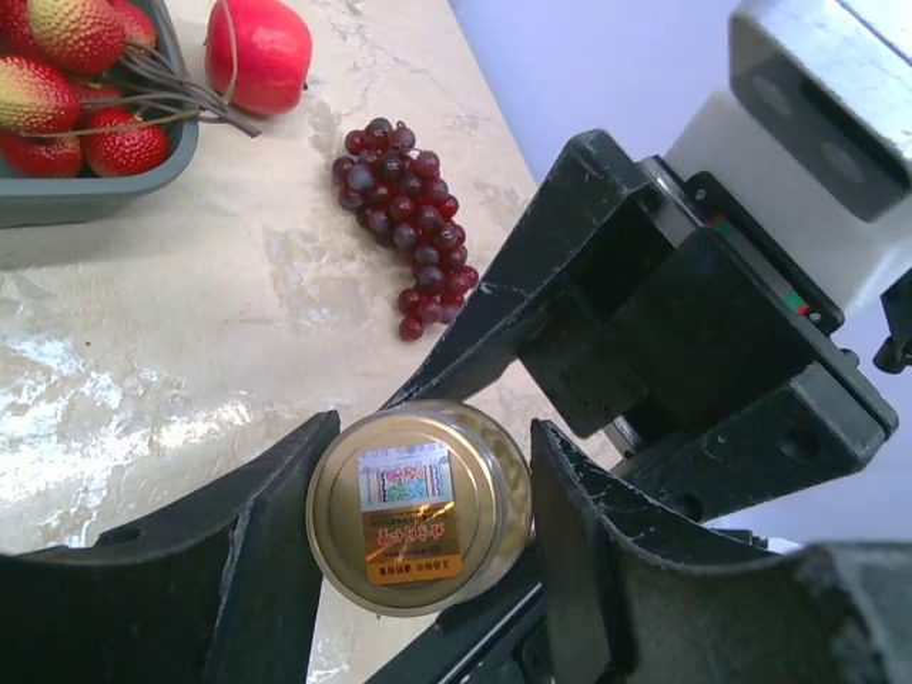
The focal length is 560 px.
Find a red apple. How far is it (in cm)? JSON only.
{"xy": [271, 32], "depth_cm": 37.2}
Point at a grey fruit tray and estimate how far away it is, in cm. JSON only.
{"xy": [30, 200], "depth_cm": 24.8}
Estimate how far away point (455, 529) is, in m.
0.106
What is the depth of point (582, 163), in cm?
13.2
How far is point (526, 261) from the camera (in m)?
0.148
